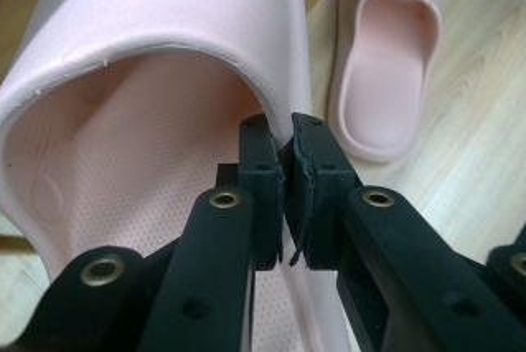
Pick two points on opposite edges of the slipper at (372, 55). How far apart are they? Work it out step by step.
Real size ≈ 9.0 cm
Edge pixels: (337, 52), (429, 61)
Size in pixels = √((429 - 337)² + (61 - 52)²) = 92 px
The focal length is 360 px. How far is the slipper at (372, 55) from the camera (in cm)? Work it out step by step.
Distance from the camera = focal length · real size / size in pixels = 360 · 9.0 / 92 = 35.2 cm
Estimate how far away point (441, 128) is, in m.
0.368
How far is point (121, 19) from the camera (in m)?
0.092
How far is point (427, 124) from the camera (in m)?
0.369
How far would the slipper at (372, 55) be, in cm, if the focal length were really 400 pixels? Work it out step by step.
Distance from the camera = focal length · real size / size in pixels = 400 · 9.0 / 92 = 39.1 cm
